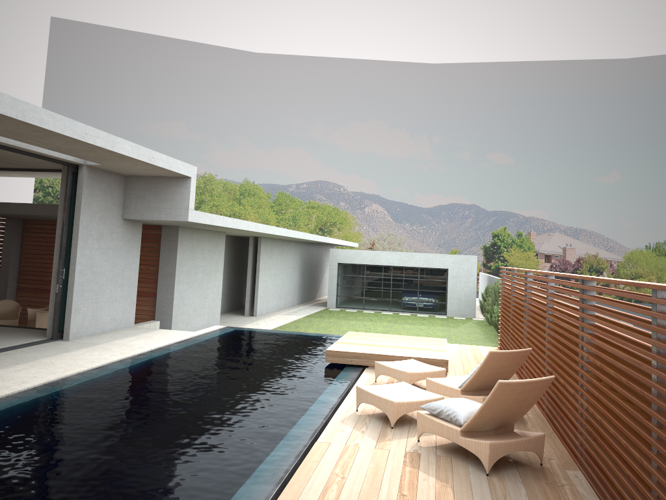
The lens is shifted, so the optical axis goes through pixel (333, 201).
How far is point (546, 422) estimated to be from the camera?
22.0 feet

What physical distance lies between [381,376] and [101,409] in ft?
13.5

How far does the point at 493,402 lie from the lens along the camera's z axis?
5.03 meters

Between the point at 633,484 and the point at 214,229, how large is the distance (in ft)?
44.2

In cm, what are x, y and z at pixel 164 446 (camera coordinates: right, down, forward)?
(-154, 224, 526)

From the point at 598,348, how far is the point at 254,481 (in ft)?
10.0

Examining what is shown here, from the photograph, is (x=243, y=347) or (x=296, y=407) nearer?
(x=296, y=407)

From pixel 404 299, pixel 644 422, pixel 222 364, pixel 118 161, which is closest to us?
pixel 644 422

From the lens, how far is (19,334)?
10839 millimetres

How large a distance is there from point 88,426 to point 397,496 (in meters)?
3.21

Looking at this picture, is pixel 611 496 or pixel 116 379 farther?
pixel 116 379

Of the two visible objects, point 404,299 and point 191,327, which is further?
point 404,299

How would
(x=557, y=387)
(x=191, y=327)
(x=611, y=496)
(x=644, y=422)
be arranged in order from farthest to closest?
(x=191, y=327), (x=557, y=387), (x=611, y=496), (x=644, y=422)

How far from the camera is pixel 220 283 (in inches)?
700

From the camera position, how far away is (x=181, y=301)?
1512 centimetres

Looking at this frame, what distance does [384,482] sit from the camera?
4667mm

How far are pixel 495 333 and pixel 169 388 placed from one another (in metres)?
15.4

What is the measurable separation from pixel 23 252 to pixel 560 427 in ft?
48.5

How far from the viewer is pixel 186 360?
9.33m

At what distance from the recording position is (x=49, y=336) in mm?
10617

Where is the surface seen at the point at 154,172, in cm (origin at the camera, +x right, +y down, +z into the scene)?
(-359, -58, 1155)

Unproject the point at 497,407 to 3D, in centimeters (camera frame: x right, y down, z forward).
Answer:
(146, 182, 510)

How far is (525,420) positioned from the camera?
6721mm
